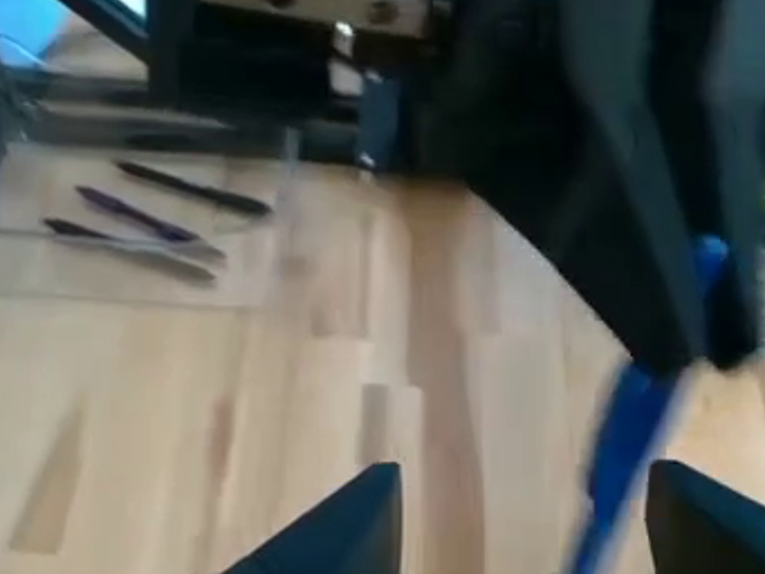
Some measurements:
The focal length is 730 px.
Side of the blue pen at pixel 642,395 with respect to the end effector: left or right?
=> right
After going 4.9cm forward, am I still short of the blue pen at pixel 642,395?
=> no
